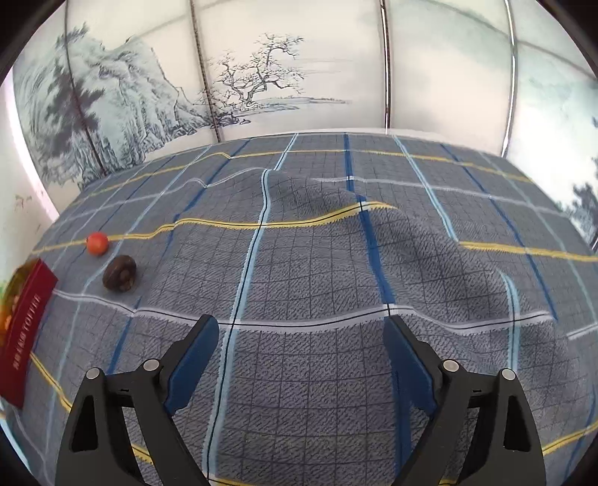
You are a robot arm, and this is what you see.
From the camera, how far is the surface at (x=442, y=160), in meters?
0.321 meters

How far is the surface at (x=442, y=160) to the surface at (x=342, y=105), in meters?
0.331 meters

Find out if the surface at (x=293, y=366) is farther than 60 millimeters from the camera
Yes

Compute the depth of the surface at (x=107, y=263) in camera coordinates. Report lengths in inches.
8.5 inches

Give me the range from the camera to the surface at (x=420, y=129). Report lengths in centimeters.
52.7 centimeters

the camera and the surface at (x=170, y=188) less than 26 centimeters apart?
No

